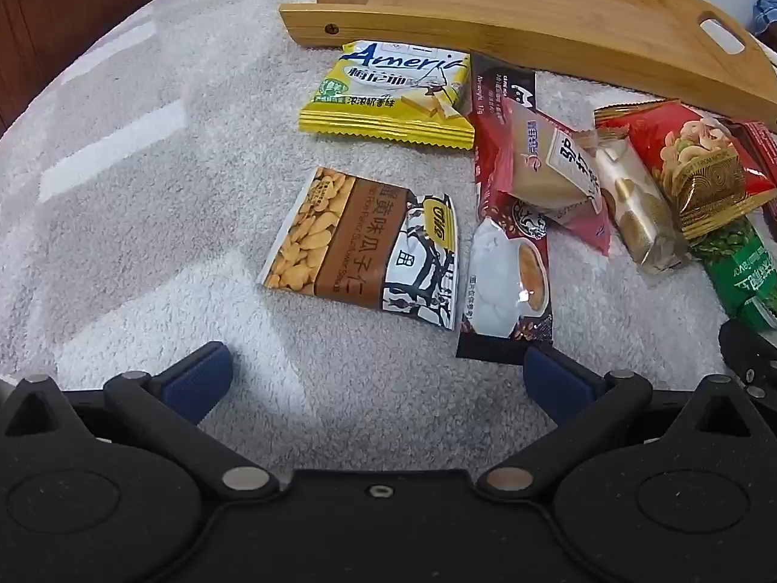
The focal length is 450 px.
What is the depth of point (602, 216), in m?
0.158
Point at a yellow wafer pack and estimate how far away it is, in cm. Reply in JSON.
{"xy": [388, 91], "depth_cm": 18.9}
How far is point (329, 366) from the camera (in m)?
0.145
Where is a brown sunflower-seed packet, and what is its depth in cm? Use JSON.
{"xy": [361, 241], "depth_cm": 15.9}
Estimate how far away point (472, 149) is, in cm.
19.5
